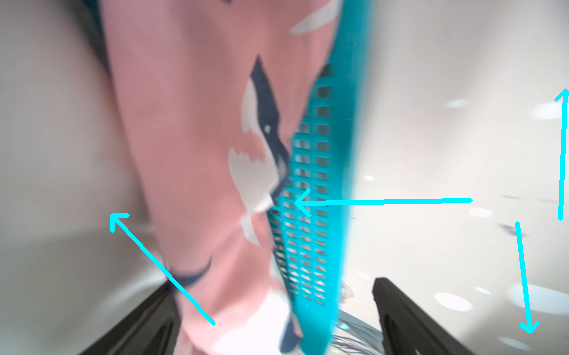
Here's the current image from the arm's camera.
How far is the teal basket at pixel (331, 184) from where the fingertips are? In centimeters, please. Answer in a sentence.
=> The gap is 6.9 cm.
